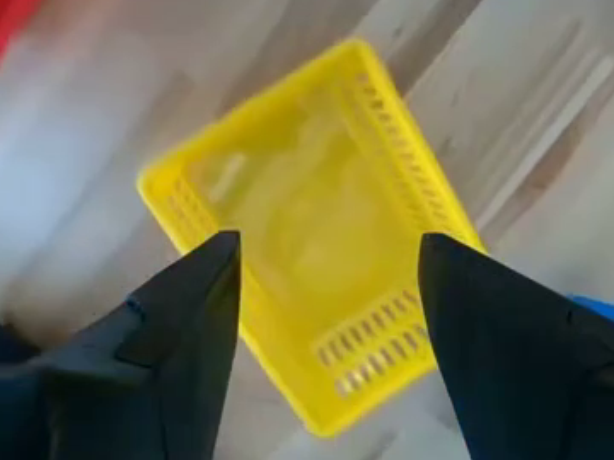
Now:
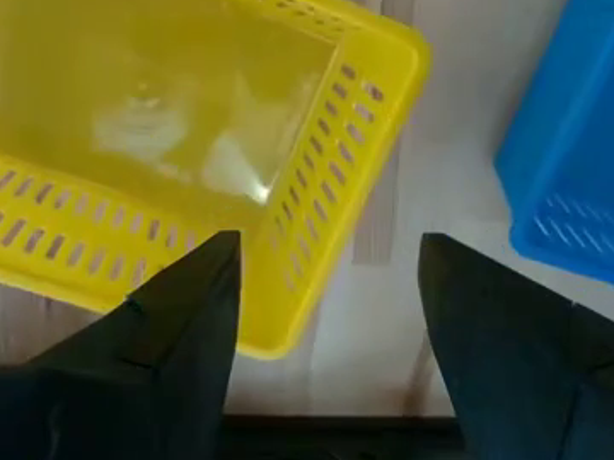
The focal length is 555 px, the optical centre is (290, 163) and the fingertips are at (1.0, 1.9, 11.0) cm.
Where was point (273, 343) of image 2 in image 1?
[327, 423]
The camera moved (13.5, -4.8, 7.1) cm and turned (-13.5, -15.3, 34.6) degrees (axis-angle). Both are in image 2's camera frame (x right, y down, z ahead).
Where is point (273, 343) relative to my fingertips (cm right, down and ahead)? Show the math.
In image 1: (327, 423)
Lens distortion: small
Without the rotation = (327, 423) rotated by (13.5, 15.3, -34.6) degrees = (575, 188)
Disparity in x = 575 − 273 = 302 px
Pixels from centre = 575 − 290 = 285 px
Depth = (focal length × move right − pixels from centre × move ahead) / disparity = (555 × 13.5 − 285 × 7.1) / 302 = (7492.5 − 2023.5) / 302 = 5469 / 302 = 18.1 cm
Right of the camera = (x − centre x) × depth / focal length = (273 − 290) × 18.1 / 555 = -0.6 cm
Down from the camera = (y − centre y) × depth / focal length = (343 − 163) × 18.1 / 555 = 5.9 cm
Offset = (right, down, depth) − fingertips = (-0.6, 5.9, 18.1) − (1.0, 1.9, 11.0) = (-1.6, 4.0, 7.1) cm
Between the fingers? no
